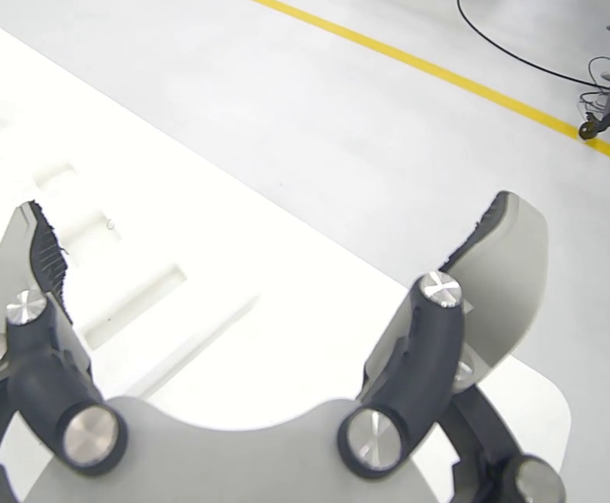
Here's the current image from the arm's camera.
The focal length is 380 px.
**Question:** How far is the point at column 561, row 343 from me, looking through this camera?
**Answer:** Approximately 113.6 cm.

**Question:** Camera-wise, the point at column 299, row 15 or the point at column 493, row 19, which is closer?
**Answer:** It looks like the point at column 299, row 15 is nearer.

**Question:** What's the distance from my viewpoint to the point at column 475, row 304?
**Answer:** Approximately 9.3 cm.

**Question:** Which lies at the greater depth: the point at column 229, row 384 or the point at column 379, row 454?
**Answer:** I think the point at column 229, row 384.

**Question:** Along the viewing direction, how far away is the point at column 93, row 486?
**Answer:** Roughly 5.5 cm.

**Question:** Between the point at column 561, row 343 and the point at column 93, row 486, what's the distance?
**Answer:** It's about 131.5 cm.

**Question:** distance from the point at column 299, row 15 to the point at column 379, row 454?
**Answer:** Roughly 208.0 cm in a straight line.

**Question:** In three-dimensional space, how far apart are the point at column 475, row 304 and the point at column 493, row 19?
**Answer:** I get 265.4 cm.

